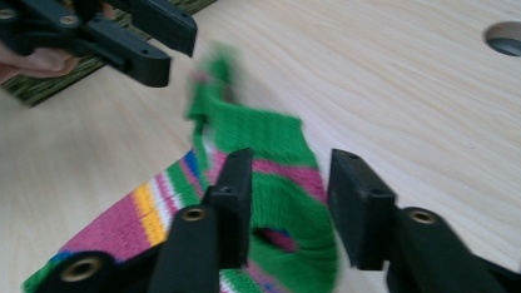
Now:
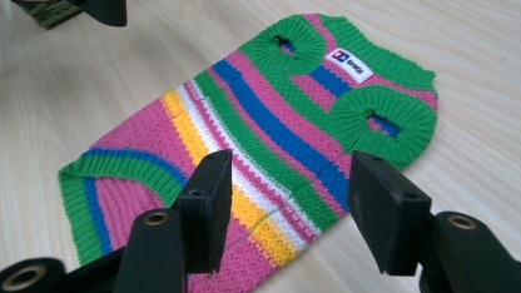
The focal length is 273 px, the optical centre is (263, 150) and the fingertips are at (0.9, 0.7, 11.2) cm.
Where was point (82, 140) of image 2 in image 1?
[54, 235]
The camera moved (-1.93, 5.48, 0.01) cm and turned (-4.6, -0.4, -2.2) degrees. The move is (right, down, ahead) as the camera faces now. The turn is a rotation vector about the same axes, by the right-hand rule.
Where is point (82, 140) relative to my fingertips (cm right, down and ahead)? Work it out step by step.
In image 1: (54, 235)
Lens distortion: small
Without the rotation = (54, 235) rotated by (4.6, 0.4, 2.2) degrees = (59, 203)
Parallax in y = 203 − 140 = 63 px
Pixels from centre = 203 − 150 = 53 px
Depth = (focal length × move down − pixels from centre × move ahead) / parallax = (273 × 5.48 − 53 × 0.01) / 63 = (1496.04 − 0.53) / 63 = 1495.51 / 63 = 23.7 cm
Right of the camera ≈ -15.9 cm
Down from the camera ≈ -0.8 cm
From the fingertips = (right, down, depth) − fingertips = (-15.9, -0.8, 23.7) − (0.9, 0.7, 11.2) = (-16.8, -1.5, 12.5) cm
Between the fingers? no
